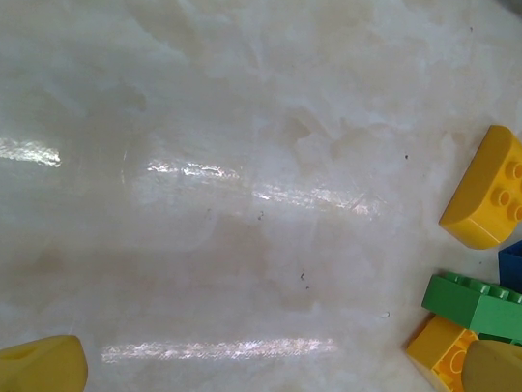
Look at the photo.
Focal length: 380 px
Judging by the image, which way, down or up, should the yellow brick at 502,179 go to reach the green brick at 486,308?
Down
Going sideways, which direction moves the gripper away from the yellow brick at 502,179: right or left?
Left
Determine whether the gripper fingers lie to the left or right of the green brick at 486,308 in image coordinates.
Left
